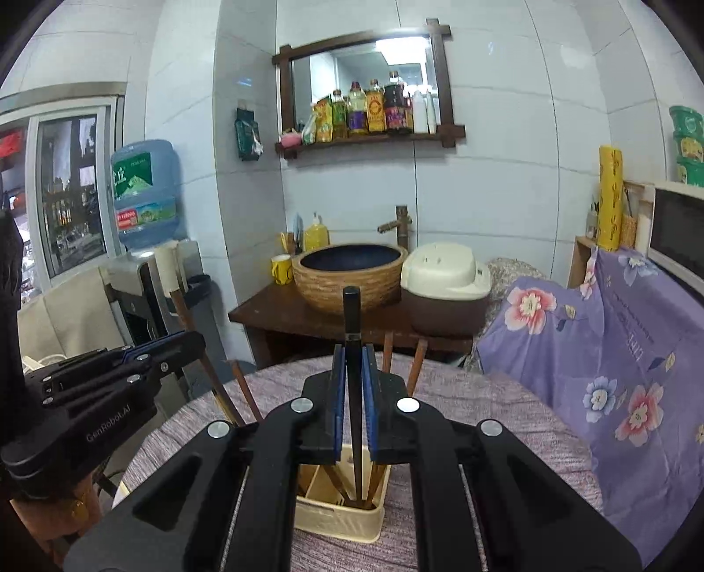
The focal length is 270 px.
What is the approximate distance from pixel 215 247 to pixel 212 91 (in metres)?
0.576

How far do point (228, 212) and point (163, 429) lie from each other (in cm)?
72.9

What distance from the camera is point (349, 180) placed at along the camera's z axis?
1.057 m

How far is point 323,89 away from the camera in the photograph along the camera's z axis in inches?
37.40

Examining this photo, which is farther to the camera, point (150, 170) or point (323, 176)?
point (323, 176)

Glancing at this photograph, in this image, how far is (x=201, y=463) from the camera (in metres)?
0.049

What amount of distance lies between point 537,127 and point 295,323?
1.136 m

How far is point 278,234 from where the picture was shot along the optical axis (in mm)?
1159

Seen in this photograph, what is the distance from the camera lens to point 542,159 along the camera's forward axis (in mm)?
768

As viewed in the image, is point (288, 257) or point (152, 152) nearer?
point (152, 152)

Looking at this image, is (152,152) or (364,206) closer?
(152,152)

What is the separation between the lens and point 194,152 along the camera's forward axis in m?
0.767

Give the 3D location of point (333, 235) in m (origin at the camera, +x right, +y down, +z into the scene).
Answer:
(-0.086, -0.212, 1.168)

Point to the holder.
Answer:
(339,519)

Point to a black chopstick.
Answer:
(352, 317)

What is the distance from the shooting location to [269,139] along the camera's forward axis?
101.4cm

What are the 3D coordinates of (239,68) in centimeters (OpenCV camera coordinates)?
(-44.6, -84.5, 73.4)

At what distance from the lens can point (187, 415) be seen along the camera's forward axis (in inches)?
16.97

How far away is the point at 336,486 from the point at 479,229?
3.257ft
